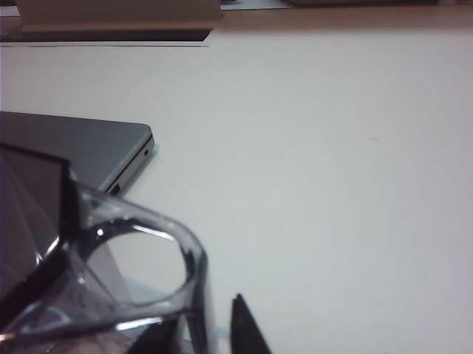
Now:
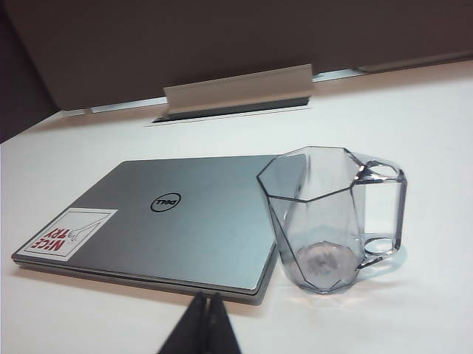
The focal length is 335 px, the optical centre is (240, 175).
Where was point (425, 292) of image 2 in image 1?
out of view
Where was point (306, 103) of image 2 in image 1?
[203, 38]
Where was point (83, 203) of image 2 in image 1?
out of view
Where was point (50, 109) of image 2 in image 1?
out of view
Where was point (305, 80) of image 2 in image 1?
[210, 5]
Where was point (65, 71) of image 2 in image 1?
out of view
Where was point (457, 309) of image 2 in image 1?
out of view
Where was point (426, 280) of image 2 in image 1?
out of view
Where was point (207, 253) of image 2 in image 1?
out of view
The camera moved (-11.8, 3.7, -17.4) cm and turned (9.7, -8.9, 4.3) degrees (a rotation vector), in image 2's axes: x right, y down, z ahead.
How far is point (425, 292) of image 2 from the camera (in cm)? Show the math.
Same point in image 1: out of view, so can't triangulate
Depth by eye ≈ 26.1 cm
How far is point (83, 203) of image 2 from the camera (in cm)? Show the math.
Same point in image 1: out of view, so can't triangulate
Depth by eye ≈ 48.4 cm
